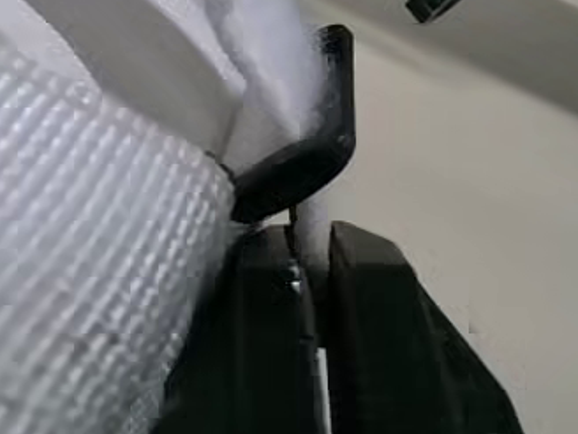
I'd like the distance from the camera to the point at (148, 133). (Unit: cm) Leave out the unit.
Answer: 6.2
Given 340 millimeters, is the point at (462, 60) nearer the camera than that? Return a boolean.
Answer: true
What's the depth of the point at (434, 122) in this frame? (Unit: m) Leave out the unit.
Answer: 0.170
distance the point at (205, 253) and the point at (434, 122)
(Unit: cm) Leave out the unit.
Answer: 11.7
